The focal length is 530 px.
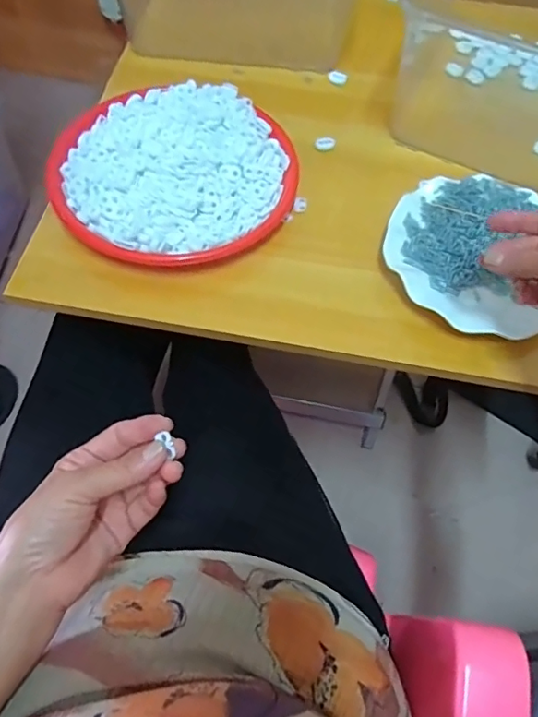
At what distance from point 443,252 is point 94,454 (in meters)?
0.358

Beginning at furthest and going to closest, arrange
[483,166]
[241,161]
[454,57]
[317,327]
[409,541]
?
[409,541]
[454,57]
[483,166]
[241,161]
[317,327]

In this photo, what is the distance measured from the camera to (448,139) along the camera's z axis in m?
0.603

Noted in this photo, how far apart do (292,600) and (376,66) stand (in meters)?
0.563

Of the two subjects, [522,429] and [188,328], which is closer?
[188,328]

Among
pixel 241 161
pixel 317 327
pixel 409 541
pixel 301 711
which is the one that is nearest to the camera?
pixel 301 711

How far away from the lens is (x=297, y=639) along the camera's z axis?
35.4 centimetres

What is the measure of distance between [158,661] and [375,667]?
15.0 cm

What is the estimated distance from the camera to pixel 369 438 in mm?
912

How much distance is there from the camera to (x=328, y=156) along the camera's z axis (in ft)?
1.910

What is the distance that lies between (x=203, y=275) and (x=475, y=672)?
1.226ft

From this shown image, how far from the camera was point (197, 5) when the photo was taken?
61.3cm

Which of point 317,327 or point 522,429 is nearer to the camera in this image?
point 317,327

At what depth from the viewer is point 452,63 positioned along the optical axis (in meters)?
0.647

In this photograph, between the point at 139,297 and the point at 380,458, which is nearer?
the point at 139,297

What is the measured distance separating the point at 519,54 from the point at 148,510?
68.1 centimetres

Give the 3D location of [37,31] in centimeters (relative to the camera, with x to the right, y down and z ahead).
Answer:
(-55.2, -77.8, 126.6)

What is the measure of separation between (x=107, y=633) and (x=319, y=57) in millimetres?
687

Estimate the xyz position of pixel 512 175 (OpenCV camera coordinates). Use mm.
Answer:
(266, -200, 586)

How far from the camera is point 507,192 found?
52.9cm

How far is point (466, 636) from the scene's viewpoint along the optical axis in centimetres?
37.4

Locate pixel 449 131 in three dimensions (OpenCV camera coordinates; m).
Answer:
(0.205, -0.257, 0.606)

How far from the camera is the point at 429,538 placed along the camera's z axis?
85.3 cm
